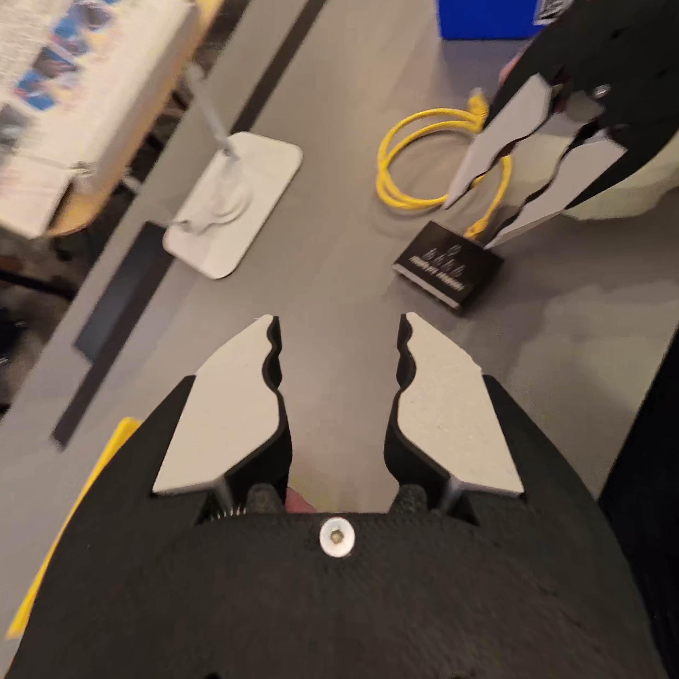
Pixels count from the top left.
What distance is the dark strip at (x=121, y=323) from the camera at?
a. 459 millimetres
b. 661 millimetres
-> a.
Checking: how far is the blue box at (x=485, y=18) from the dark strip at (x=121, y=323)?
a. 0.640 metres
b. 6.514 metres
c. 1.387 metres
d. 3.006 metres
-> a.
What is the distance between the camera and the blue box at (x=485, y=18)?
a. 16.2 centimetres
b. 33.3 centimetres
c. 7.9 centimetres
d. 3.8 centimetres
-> b.
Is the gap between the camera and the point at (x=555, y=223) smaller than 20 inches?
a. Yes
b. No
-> a.
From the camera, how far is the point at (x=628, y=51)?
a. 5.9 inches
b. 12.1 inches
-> a.
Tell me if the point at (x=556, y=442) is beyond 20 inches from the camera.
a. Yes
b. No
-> b.
